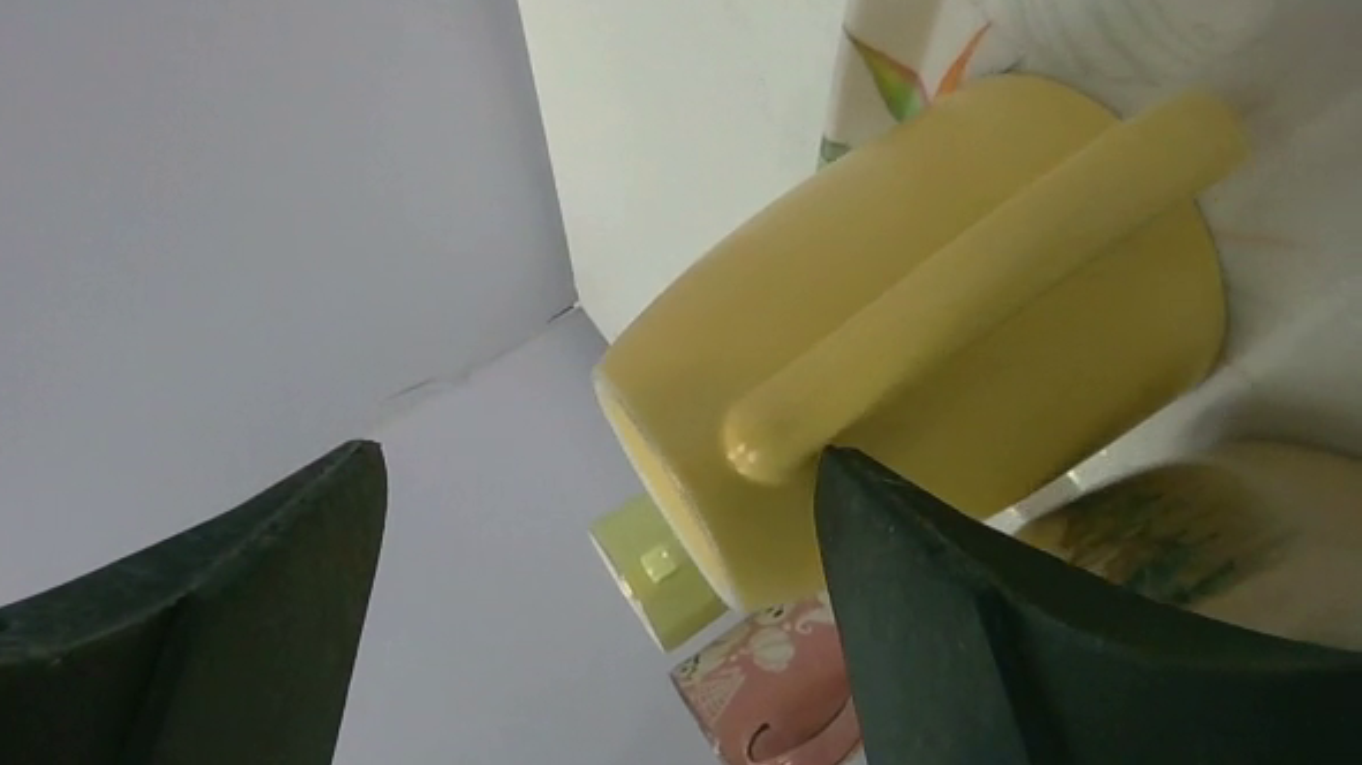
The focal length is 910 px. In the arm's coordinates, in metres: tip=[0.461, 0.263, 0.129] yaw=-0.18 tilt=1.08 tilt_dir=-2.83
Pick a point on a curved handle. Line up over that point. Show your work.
Curved handle: at (1164, 155)
Going straight down, the gripper lands at: (680, 410)
Gap right in the picture: about 0.008 m
Gap up in the picture: about 0.030 m
Picture right, in the arm's axes = (cos(yaw), sin(yaw)) = (cos(-0.18), sin(-0.18)) = (0.984, -0.179)
Picture up, in the arm's axes = (-sin(yaw), cos(yaw)) = (0.179, 0.984)
Move = gap right * picture right + gap up * picture up = 0.008 * (0.984, -0.179) + 0.030 * (0.179, 0.984) = (0.013, 0.028) m
Target = tip + move = (0.461, 0.263) + (0.013, 0.028) = (0.474, 0.291) m
Length of the move = sqrt(0.013^2 + 0.028^2) = 0.031 m
Lined up already (within 0.02 m)? 0.031 >= 0.02, so no
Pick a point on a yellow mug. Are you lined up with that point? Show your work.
Yellow mug: at (989, 289)
Going straight down, the gripper lands at: (680, 410)
Gap right in the picture: about 0.011 m
Gap up in the picture: about 0.023 m
Picture right, in the arm's axes = (cos(yaw), sin(yaw)) = (cos(-0.18), sin(-0.18)) = (0.984, -0.179)
Picture up, in the arm's axes = (-sin(yaw), cos(yaw)) = (0.179, 0.984)
Move = gap right * picture right + gap up * picture up = 0.011 * (0.984, -0.179) + 0.023 * (0.179, 0.984) = (0.015, 0.021) m
Target = tip + move = (0.461, 0.263) + (0.015, 0.021) = (0.476, 0.284) m
Length of the move = sqrt(0.015^2 + 0.021^2) = 0.026 m
Lined up (within 0.02 m)? 0.026 >= 0.02, so no
